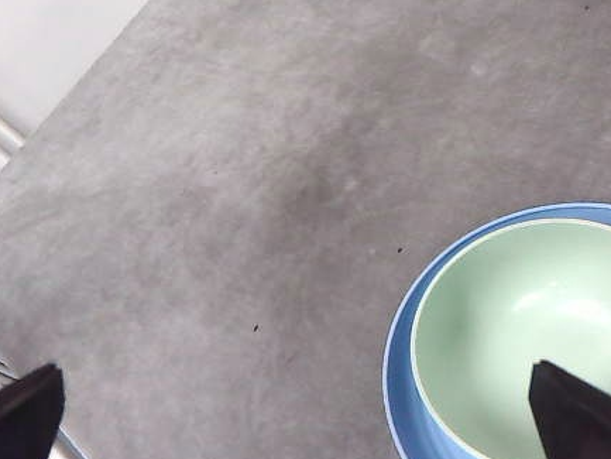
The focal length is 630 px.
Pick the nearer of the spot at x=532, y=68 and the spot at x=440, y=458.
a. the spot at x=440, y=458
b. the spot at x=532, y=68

a. the spot at x=440, y=458

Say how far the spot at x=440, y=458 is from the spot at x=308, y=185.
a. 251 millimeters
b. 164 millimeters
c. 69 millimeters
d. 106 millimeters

a. 251 millimeters

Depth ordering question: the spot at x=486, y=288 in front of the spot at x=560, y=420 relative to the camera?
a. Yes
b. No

b. No

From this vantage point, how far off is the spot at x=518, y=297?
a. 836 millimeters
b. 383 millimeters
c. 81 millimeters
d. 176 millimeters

b. 383 millimeters

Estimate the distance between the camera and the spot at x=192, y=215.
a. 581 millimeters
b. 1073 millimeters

a. 581 millimeters

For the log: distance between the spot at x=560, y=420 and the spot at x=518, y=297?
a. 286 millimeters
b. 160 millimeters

a. 286 millimeters

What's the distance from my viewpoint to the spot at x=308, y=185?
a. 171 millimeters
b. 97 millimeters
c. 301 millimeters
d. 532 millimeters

d. 532 millimeters

